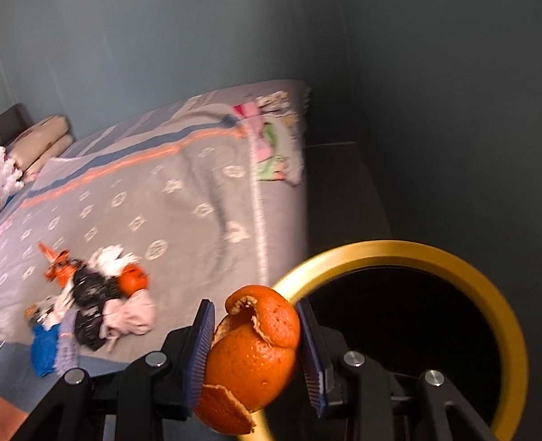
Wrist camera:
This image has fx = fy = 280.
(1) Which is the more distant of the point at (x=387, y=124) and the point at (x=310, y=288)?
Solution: The point at (x=387, y=124) is the farther one.
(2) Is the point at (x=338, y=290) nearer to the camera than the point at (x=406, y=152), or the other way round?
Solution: Looks like the point at (x=338, y=290).
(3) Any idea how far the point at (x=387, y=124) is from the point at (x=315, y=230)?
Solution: 520 mm or so.
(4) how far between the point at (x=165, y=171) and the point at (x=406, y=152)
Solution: 691 mm
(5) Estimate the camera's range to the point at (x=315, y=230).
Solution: It's roughly 1147 mm from the lens.
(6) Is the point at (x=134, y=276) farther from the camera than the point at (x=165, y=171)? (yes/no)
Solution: no
